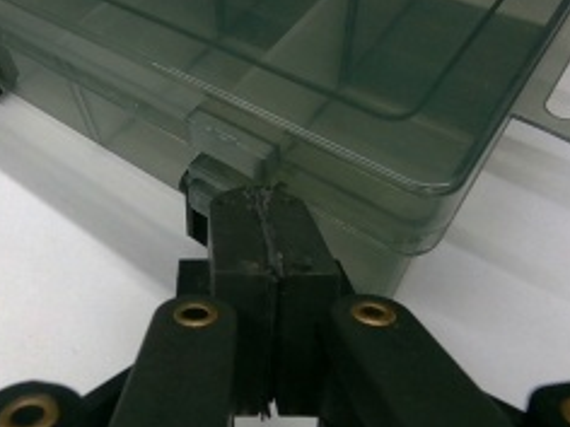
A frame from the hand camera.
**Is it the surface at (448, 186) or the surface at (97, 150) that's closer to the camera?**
The surface at (448, 186).

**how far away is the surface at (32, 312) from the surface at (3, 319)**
About 0.8 cm.

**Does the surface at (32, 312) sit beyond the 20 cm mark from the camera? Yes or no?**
No.

